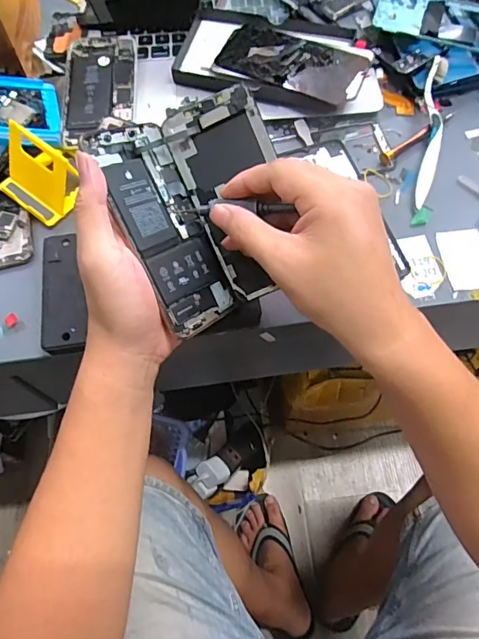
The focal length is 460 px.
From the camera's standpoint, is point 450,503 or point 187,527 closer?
point 450,503

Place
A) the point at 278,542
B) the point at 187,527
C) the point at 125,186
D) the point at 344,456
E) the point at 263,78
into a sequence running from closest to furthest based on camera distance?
the point at 125,186 < the point at 263,78 < the point at 187,527 < the point at 278,542 < the point at 344,456

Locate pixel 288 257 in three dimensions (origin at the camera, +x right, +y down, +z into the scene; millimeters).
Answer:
(30, -38, 281)

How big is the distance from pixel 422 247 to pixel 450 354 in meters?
0.152

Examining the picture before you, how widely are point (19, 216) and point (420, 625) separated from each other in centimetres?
58.7

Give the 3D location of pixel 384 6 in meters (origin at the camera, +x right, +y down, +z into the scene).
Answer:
(0.161, -0.347, 0.512)

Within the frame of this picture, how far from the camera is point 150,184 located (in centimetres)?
34.0

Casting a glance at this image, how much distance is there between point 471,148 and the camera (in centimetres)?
46.6

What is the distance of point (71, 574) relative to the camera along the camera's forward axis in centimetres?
30.1

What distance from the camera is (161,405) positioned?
84.1 cm

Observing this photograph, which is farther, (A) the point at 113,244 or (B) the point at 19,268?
(B) the point at 19,268

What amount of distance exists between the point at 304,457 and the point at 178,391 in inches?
14.95

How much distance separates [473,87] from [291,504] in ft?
2.723

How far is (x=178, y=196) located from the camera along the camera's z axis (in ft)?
1.164

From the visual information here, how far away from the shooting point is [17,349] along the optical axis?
15.42 inches

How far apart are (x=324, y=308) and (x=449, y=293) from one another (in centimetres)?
17.4

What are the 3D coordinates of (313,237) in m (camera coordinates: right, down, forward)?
(0.044, -0.048, 0.274)

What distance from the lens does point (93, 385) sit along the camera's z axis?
0.314 metres

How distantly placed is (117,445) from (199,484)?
0.484 metres

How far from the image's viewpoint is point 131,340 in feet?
1.025

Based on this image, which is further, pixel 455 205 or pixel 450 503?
pixel 455 205

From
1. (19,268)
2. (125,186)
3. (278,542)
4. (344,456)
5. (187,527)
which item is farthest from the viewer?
(344,456)

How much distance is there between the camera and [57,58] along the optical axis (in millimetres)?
520
